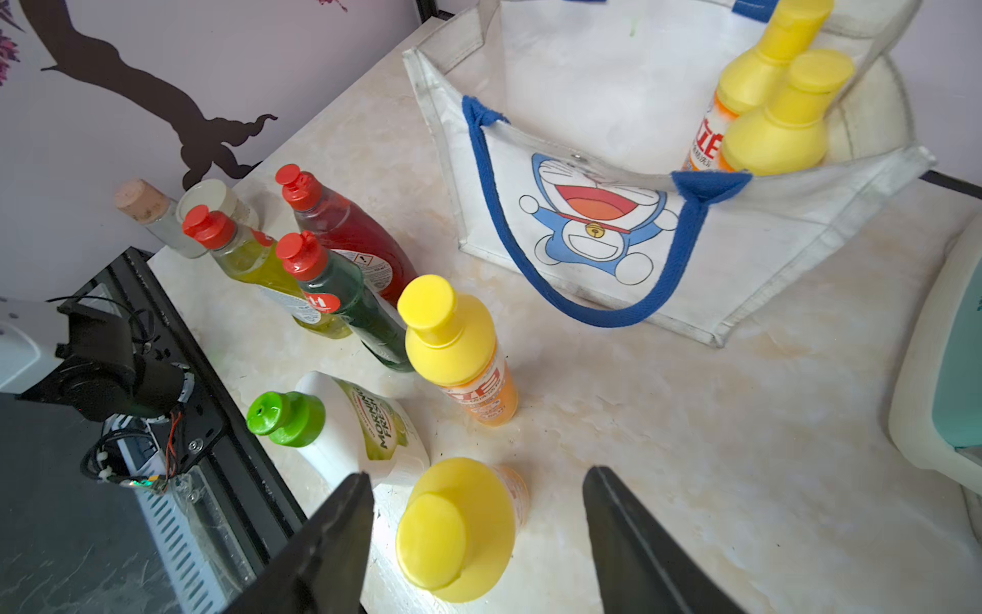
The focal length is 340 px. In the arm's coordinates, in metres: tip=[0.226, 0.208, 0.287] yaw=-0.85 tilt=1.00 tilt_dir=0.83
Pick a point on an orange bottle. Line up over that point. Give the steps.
Orange bottle: pixel (479, 498)
Where the gripper would land: (508, 499)
Error right in the image ~ -0.011 m
Error up in the image ~ 0.001 m
Image right, in the arm's axes = (cos(yaw), sin(yaw)) = (cos(-0.85), sin(-0.85)) = (0.660, -0.751)
Image up, in the arm's axes = (-sin(yaw), cos(yaw)) = (0.751, 0.660)
Move = error right * image right + error up * image up = -0.011 * (0.660, -0.751) + 0.001 * (0.751, 0.660) = (-0.007, 0.009) m
Goal = tip + move = (0.226, 0.208) + (-0.007, 0.009) = (0.219, 0.217) m
Distance to move = sqrt((-0.007)**2 + 0.009**2) = 0.011 m
Already lined up (within 0.02 m)? 0.011 < 0.02, so yes
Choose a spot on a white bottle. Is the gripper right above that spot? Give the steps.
White bottle: pixel (367, 424)
Where the gripper would land: (508, 499)
Error right in the image ~ -0.116 m
Error up in the image ~ 0.048 m
Image right, in the arm's axes = (cos(yaw), sin(yaw)) = (cos(-0.85), sin(-0.85)) = (0.660, -0.751)
Image up, in the arm's axes = (-sin(yaw), cos(yaw)) = (0.751, 0.660)
Move = error right * image right + error up * image up = -0.116 * (0.660, -0.751) + 0.048 * (0.751, 0.660) = (-0.041, 0.119) m
Goal = tip + move = (0.226, 0.208) + (-0.041, 0.119) = (0.185, 0.327) m
Distance to move = sqrt((-0.041)**2 + 0.119**2) = 0.126 m
Lined up (within 0.02 m)? 0.126 >= 0.02, so no
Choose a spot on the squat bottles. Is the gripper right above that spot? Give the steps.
Squat bottles: pixel (339, 299)
Where the gripper would land: (508, 499)
Error right in the image ~ -0.134 m
Error up in the image ~ 0.131 m
Image right, in the arm's axes = (cos(yaw), sin(yaw)) = (cos(-0.85), sin(-0.85)) = (0.660, -0.751)
Image up, in the arm's axes = (-sin(yaw), cos(yaw)) = (0.751, 0.660)
Move = error right * image right + error up * image up = -0.134 * (0.660, -0.751) + 0.131 * (0.751, 0.660) = (0.010, 0.187) m
Goal = tip + move = (0.226, 0.208) + (0.010, 0.187) = (0.236, 0.395) m
Distance to move = sqrt(0.010**2 + 0.187**2) = 0.187 m
Lined up (within 0.02 m)? 0.187 >= 0.02, so no
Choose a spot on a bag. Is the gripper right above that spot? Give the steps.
Bag: pixel (733, 276)
Where the gripper would land: (508, 499)
Error right in the image ~ 0.184 m
Error up in the image ~ 0.155 m
Image right, in the arm's axes = (cos(yaw), sin(yaw)) = (cos(-0.85), sin(-0.85)) = (0.660, -0.751)
Image up, in the arm's axes = (-sin(yaw), cos(yaw)) = (0.751, 0.660)
Move = error right * image right + error up * image up = 0.184 * (0.660, -0.751) + 0.155 * (0.751, 0.660) = (0.238, -0.036) m
Goal = tip + move = (0.226, 0.208) + (0.238, -0.036) = (0.464, 0.172) m
Distance to move = sqrt(0.238**2 + (-0.036)**2) = 0.241 m
Lined up (within 0.02 m)? 0.241 >= 0.02, so no
